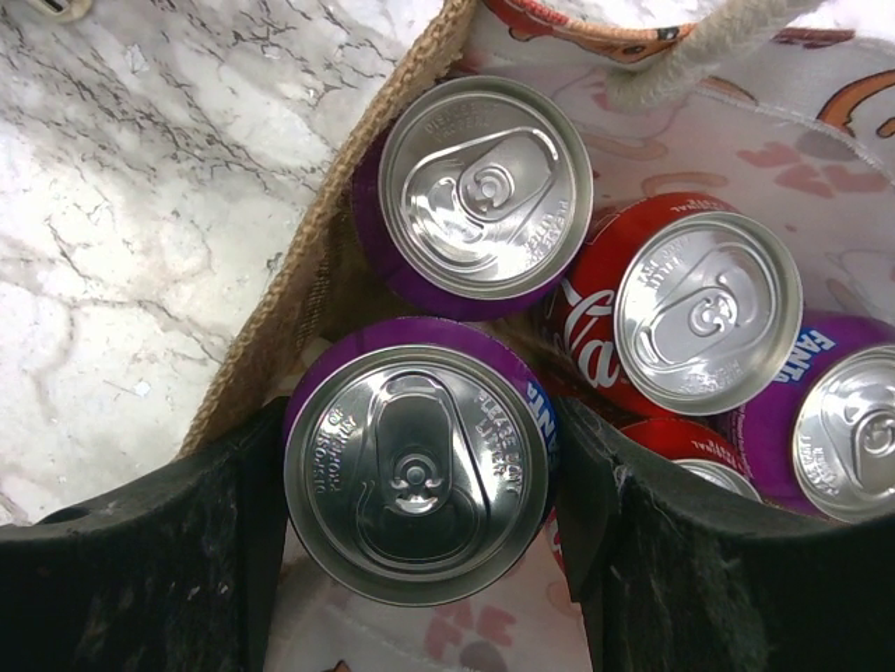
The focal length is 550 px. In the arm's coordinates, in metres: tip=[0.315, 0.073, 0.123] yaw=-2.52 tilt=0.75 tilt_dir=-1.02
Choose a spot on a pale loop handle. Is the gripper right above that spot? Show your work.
Pale loop handle: pixel (737, 27)
Going straight down, the gripper lands at: (425, 406)
Offset right in the image: about 0.048 m
Offset up in the image: about 0.076 m
Image right, in the arm's axes = (cos(yaw), sin(yaw)) = (cos(-2.52), sin(-2.52)) = (-0.813, -0.582)
Image up, in the arm's axes = (-sin(yaw), cos(yaw)) = (0.582, -0.813)
Move = offset right * image right + offset up * image up = 0.048 * (-0.813, -0.582) + 0.076 * (0.582, -0.813) = (0.005, -0.090) m
Target = tip + move = (0.315, 0.073) + (0.005, -0.090) = (0.320, -0.017) m
Length of the move = sqrt(0.005^2 + (-0.090)^2) = 0.090 m
Lined up (within 0.02 m)? 0.090 >= 0.02, so no
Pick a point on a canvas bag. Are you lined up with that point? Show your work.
Canvas bag: pixel (781, 129)
Going straight down, the gripper lands at: (425, 406)
Offset right in the image: about 0.086 m
Offset up in the image: about 0.071 m
Image right, in the arm's axes = (cos(yaw), sin(yaw)) = (cos(-2.52), sin(-2.52)) = (-0.813, -0.582)
Image up, in the arm's axes = (-sin(yaw), cos(yaw)) = (0.582, -0.813)
Move = offset right * image right + offset up * image up = 0.086 * (-0.813, -0.582) + 0.071 * (0.582, -0.813) = (-0.029, -0.108) m
Target = tip + move = (0.315, 0.073) + (-0.029, -0.108) = (0.286, -0.035) m
Length of the move = sqrt((-0.029)^2 + (-0.108)^2) = 0.112 m
Lined up (within 0.02 m)? 0.112 >= 0.02, so no
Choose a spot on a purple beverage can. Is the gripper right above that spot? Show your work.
Purple beverage can: pixel (815, 437)
Going straight down, the gripper lands at: (425, 406)
Offset right in the image: about 0.114 m
Offset up in the image: about -0.012 m
Image right, in the arm's axes = (cos(yaw), sin(yaw)) = (cos(-2.52), sin(-2.52)) = (-0.813, -0.582)
Image up, in the arm's axes = (-sin(yaw), cos(yaw)) = (0.582, -0.813)
Move = offset right * image right + offset up * image up = 0.114 * (-0.813, -0.582) + (-0.012) * (0.582, -0.813) = (-0.100, -0.057) m
Target = tip + move = (0.315, 0.073) + (-0.100, -0.057) = (0.215, 0.016) m
Length of the move = sqrt((-0.100)^2 + (-0.057)^2) = 0.115 m
Lined up (within 0.02 m)? 0.115 >= 0.02, so no
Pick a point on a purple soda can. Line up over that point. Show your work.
Purple soda can: pixel (473, 195)
Going straight down, the gripper lands at: (425, 406)
Offset right in the image: about 0.010 m
Offset up in the image: about 0.054 m
Image right, in the arm's axes = (cos(yaw), sin(yaw)) = (cos(-2.52), sin(-2.52)) = (-0.813, -0.582)
Image up, in the arm's axes = (-sin(yaw), cos(yaw)) = (0.582, -0.813)
Move = offset right * image right + offset up * image up = 0.010 * (-0.813, -0.582) + 0.054 * (0.582, -0.813) = (0.023, -0.050) m
Target = tip + move = (0.315, 0.073) + (0.023, -0.050) = (0.338, 0.023) m
Length of the move = sqrt(0.023^2 + (-0.050)^2) = 0.055 m
Already lined up (within 0.02 m)? 0.055 >= 0.02, so no
